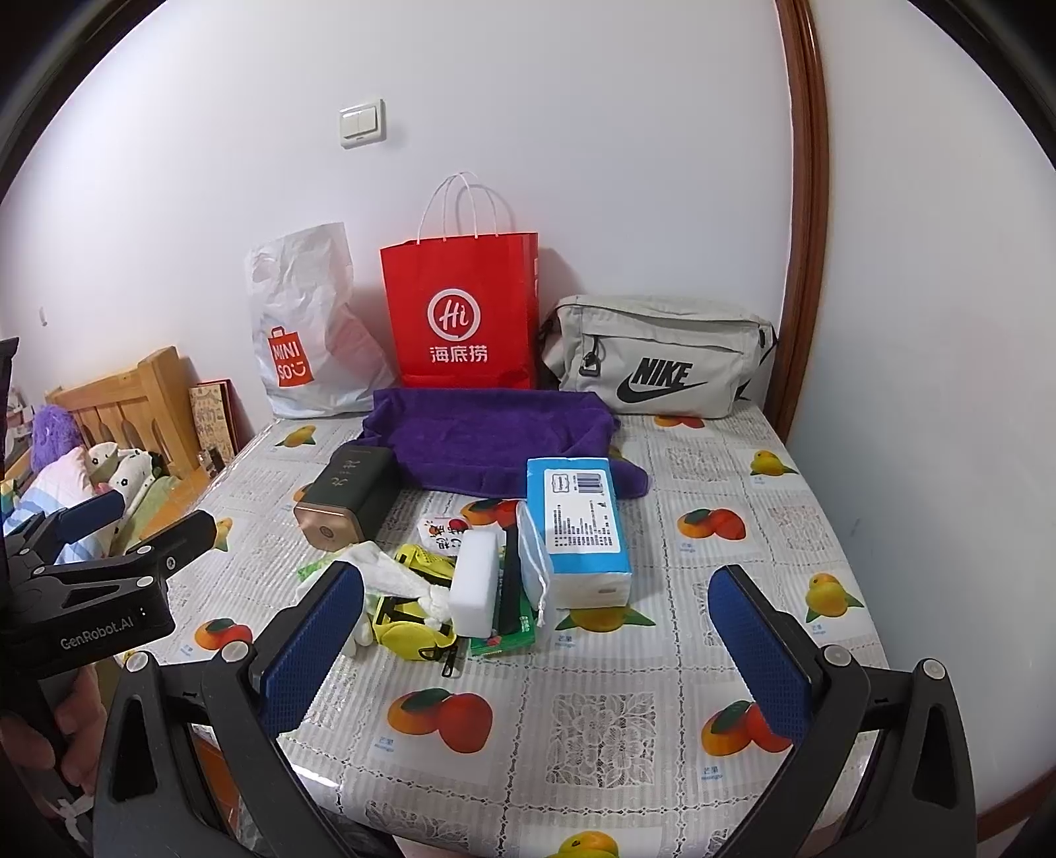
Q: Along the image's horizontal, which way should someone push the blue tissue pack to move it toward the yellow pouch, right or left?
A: left
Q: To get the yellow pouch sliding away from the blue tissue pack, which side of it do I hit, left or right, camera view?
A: right
